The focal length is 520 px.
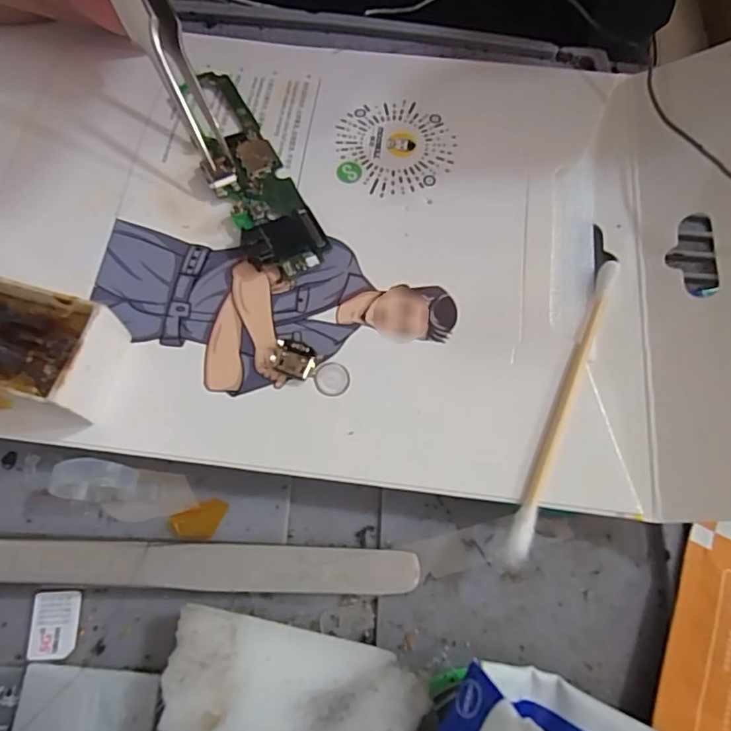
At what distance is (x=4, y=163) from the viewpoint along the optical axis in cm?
13.0

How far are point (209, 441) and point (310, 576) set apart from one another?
3.5 cm

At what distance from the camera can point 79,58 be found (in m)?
0.142

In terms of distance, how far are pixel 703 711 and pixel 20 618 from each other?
13.6 cm

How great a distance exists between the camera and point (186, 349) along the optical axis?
0.377 feet

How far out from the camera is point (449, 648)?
10.6cm

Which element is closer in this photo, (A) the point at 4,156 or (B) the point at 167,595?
(B) the point at 167,595

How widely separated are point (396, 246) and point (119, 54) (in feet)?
0.310

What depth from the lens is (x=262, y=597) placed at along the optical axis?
0.110 m

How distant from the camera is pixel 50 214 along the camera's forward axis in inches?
4.93

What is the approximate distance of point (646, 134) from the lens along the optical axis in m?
0.137

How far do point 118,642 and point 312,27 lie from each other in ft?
0.576

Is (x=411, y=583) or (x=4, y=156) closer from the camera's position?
(x=411, y=583)

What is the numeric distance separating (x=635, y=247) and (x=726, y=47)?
5.7cm

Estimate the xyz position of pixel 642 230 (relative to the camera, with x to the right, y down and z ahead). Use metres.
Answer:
(0.069, -0.034, 0.130)

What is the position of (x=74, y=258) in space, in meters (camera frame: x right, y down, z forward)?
(-0.067, -0.025, 0.121)

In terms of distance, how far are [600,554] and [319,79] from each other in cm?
13.9

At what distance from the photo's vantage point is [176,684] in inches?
3.62

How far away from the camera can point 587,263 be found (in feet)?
0.413

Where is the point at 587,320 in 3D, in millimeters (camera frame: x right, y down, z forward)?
(51, -10, 119)
